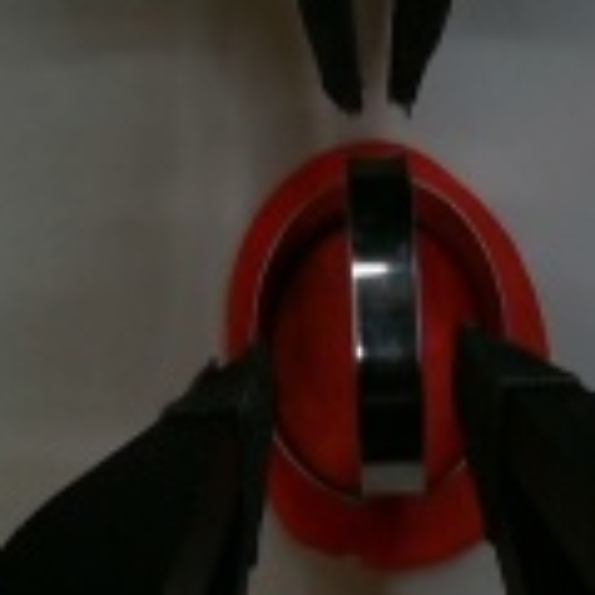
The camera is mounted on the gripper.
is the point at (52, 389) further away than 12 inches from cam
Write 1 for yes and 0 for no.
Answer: 0
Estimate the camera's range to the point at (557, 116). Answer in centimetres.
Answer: Estimated at 20.8 centimetres.
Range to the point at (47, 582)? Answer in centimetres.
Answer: The depth is 7.7 centimetres.
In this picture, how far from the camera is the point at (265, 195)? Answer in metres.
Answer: It's 0.212 metres away.
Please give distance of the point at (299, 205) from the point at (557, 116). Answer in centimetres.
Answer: Looks like 7.5 centimetres.
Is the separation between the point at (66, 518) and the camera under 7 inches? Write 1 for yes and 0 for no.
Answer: 1
